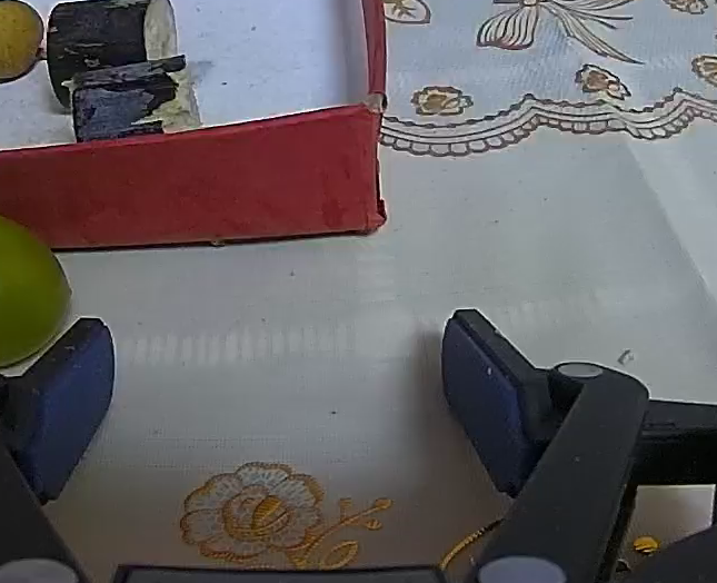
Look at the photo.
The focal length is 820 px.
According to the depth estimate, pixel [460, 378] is 14 cm from the camera.
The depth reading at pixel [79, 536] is 14 cm.
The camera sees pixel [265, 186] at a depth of 19 cm.
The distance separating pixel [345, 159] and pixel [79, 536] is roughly 10 cm.
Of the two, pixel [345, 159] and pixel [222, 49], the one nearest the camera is pixel [345, 159].
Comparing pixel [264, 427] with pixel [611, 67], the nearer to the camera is pixel [264, 427].
